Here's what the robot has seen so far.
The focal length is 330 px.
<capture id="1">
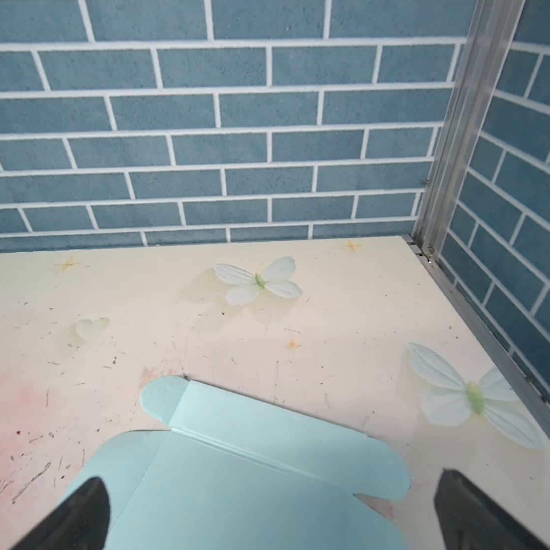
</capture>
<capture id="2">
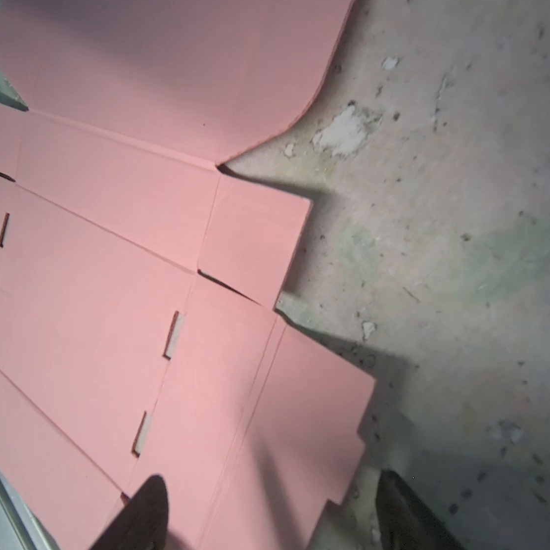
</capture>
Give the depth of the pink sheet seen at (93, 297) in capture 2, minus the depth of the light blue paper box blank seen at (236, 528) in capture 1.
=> -1.9 inches.
